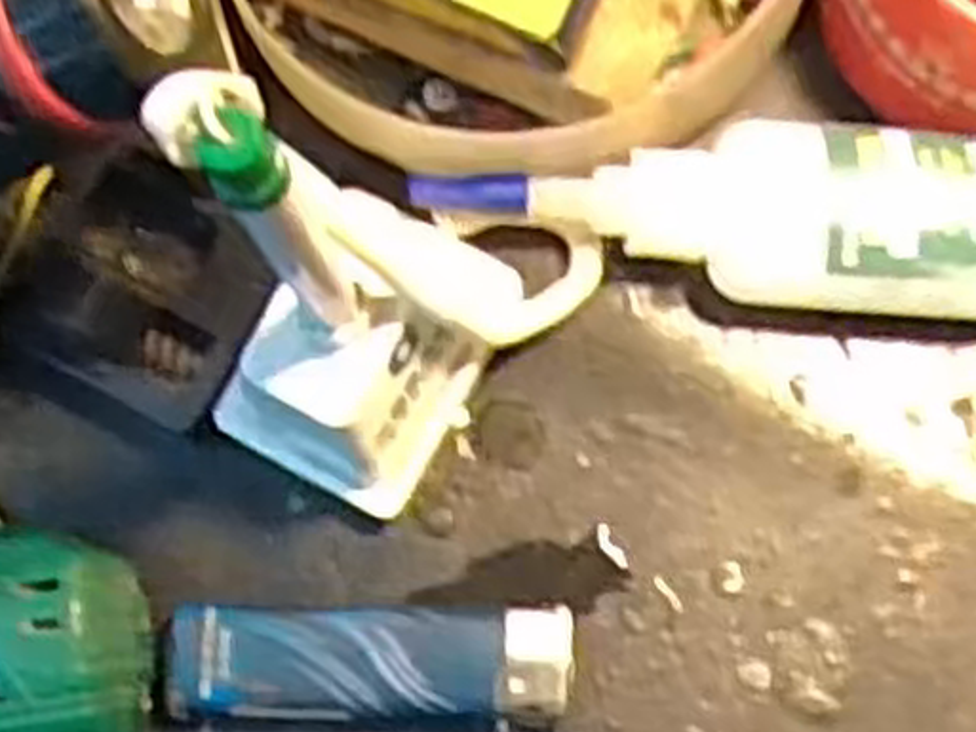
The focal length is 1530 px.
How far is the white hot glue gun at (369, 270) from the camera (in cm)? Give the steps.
Endpoints: (142, 101), (586, 302)
True span ≈ 8.3 cm
Span in the image = √((586 − 142)² + (302 − 101)²) = 487 px
Depth = focal length × true span ÷ span in the image = 1530 × 8.3 ÷ 487 = 26.1 cm
